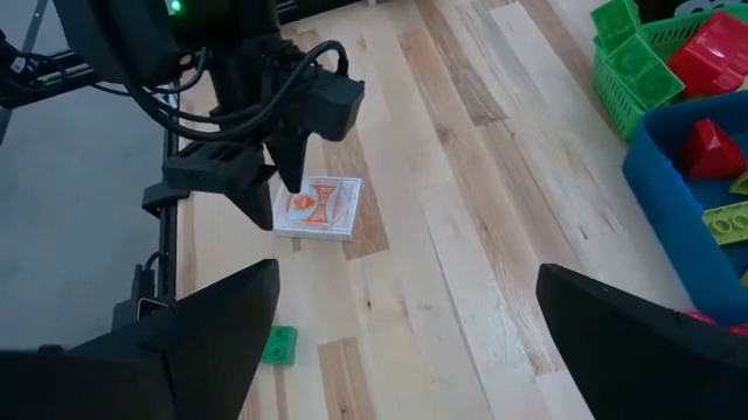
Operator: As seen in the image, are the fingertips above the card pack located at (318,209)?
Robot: no
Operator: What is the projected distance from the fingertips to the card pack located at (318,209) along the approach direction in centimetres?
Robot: 28 cm
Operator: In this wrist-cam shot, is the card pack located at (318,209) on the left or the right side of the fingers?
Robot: left
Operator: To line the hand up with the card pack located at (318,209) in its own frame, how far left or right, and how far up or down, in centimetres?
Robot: left 7 cm and down 8 cm
